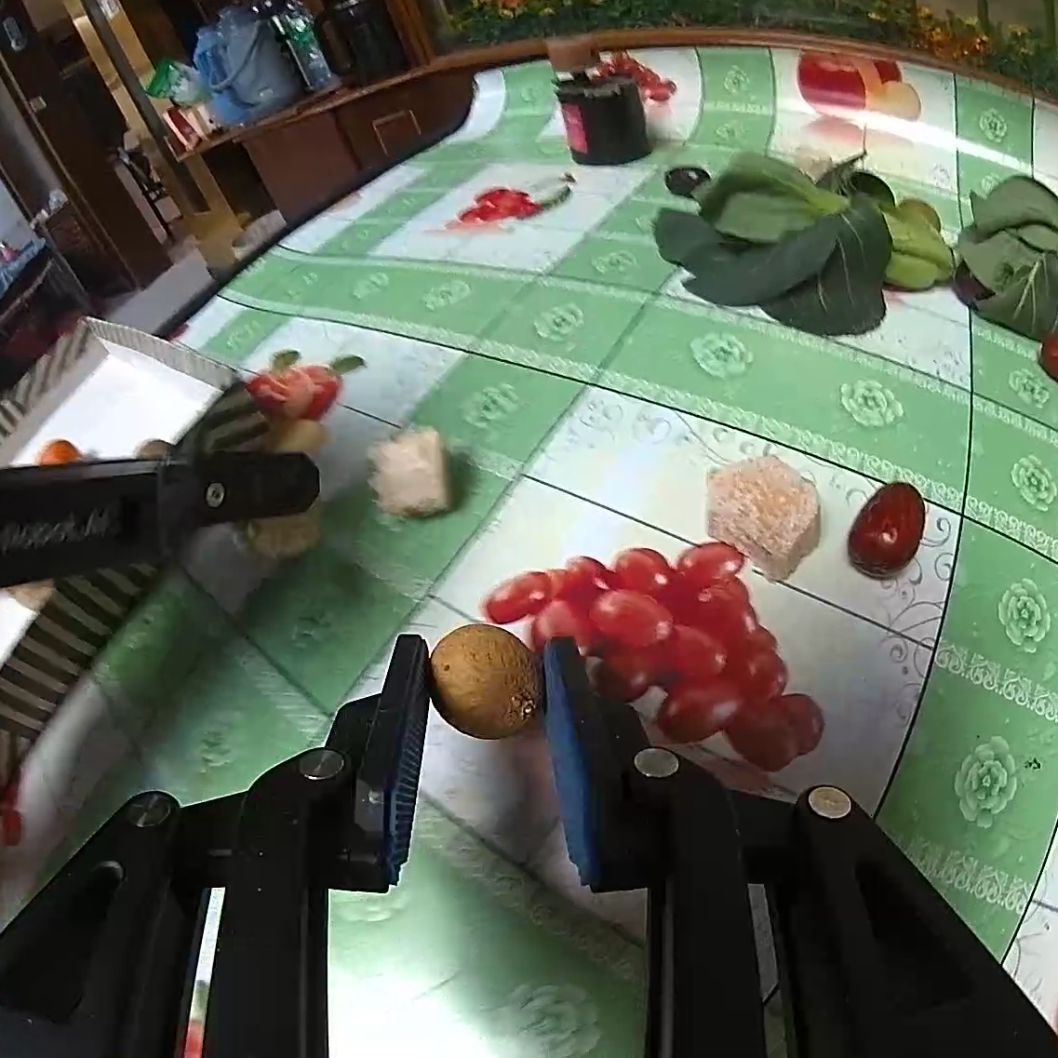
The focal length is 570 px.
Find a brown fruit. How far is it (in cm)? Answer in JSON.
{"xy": [482, 669], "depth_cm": 11.0}
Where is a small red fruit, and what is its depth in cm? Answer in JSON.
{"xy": [886, 535], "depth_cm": 11.8}
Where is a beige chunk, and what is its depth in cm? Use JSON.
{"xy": [761, 505], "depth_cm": 13.4}
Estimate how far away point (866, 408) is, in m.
0.158
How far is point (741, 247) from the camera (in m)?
0.209
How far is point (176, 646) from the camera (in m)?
0.187
